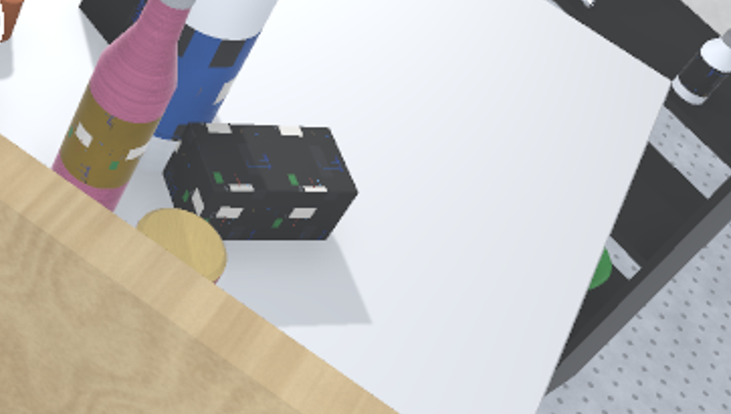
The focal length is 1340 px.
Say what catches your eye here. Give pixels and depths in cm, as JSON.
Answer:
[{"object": "box", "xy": [261, 180], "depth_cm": 104.8}, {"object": "bottle", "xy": [128, 91], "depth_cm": 93.0}]

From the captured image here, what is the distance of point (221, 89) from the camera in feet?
3.42

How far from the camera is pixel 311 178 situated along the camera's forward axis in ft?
3.53

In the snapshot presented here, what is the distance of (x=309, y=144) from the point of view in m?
1.10

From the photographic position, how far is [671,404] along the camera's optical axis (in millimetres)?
2657

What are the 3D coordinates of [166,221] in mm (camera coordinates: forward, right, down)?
(893, -133, 10)

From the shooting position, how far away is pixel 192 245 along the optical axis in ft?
2.92

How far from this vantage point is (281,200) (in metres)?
1.06

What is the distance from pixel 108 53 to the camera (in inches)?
36.84

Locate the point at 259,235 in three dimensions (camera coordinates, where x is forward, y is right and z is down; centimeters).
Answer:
(109.0, -8.6, 2.3)

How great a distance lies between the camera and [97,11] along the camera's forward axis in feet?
3.82

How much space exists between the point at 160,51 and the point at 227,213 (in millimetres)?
175
